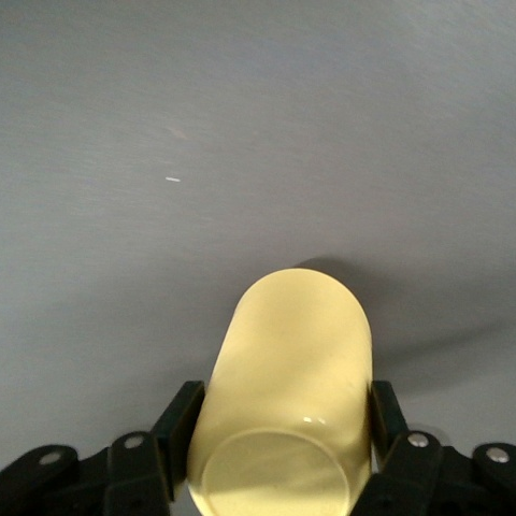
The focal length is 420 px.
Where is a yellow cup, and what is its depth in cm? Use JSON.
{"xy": [280, 443], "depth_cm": 11.1}
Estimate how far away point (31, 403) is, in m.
0.238
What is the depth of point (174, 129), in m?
0.190
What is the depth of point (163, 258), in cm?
20.8
